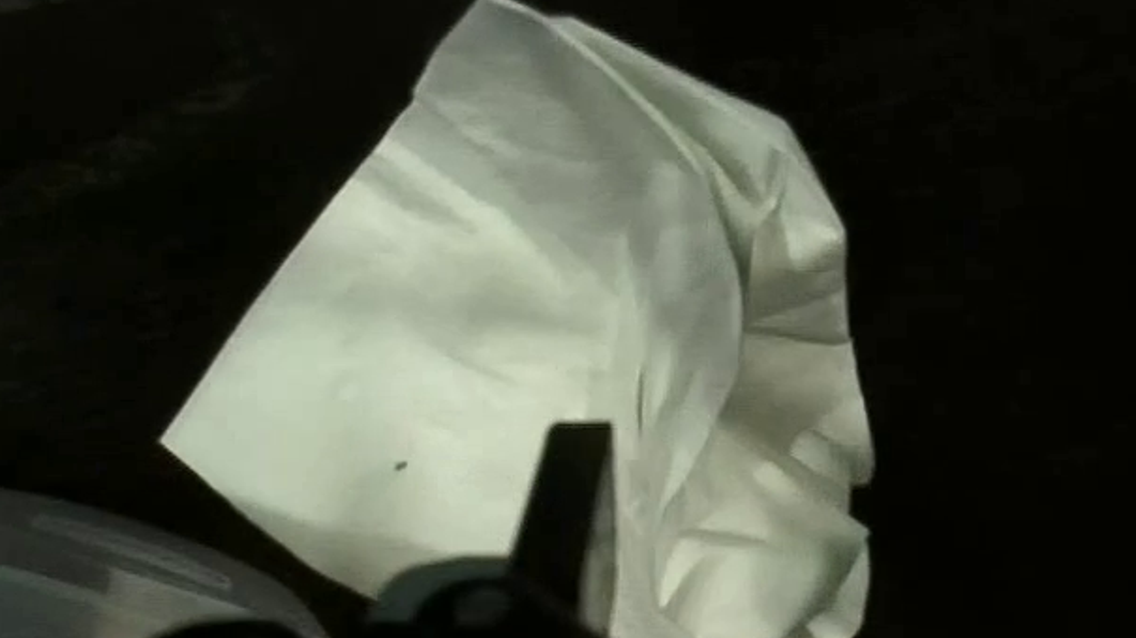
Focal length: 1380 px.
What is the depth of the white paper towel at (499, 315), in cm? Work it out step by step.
Real span ≈ 12.8 cm
Opposite edges: (295, 249), (868, 436)
Span in the image = √((868 - 295)² + (436 - 249)²) = 603 px
Depth = focal length × real span / span in the image = 1380 × 12.8 / 603 = 29.3 cm
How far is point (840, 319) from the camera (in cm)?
28.8
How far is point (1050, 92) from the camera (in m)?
0.30
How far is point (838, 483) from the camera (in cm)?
29.8
